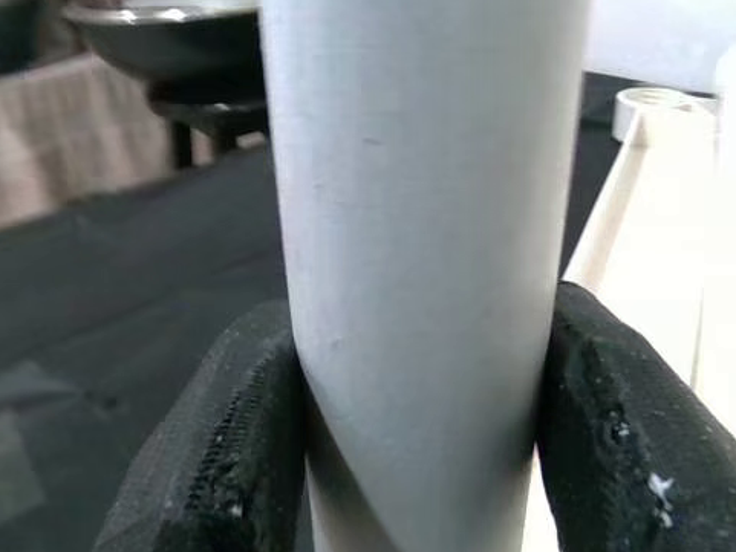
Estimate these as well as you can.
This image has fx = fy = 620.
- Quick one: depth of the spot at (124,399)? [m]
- 0.258m, roughly.
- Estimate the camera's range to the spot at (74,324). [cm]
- Its depth is about 30.6cm.
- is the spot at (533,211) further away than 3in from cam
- No.
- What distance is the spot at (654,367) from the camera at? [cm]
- It's about 7.1cm away.
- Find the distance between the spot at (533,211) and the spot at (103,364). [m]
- Best guess: 0.257m.
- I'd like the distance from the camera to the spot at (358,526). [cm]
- That's 8.2cm.
